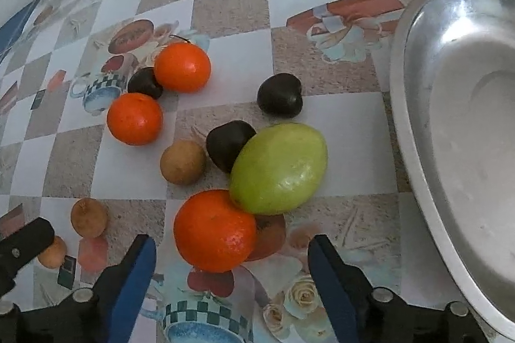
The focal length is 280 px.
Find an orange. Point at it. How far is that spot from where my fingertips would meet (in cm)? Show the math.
Where the fingertips would meet: pixel (231, 244), depth ≈ 12.9 cm
Orange: pixel (213, 235), depth ≈ 12.0 cm
Forward = object depth − fingertip depth = 12.0 − 12.9 = -0.9 cm
Right of the fingertips ≈ -0.8 cm
Down from the fingertips ≈ -0.7 cm
Distance = √(forward² + right² + down²) = √((-0.9)² + (-0.8)² + (-0.7)²) = 1.4 cm
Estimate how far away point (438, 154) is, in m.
0.124
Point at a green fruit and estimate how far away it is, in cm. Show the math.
Location: (278, 171)
Edges: (256, 214), (301, 124)
Apparent span = √((301 − 256)² + (214 − 124)²) = 101 px
True span ≈ 4.5 cm
Distance = focal length × true span / apparent span = 280 × 4.5 / 101 = 12.5 cm
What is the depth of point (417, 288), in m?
0.109
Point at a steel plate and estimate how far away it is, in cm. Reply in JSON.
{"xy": [467, 91], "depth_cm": 12.7}
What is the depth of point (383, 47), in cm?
15.4
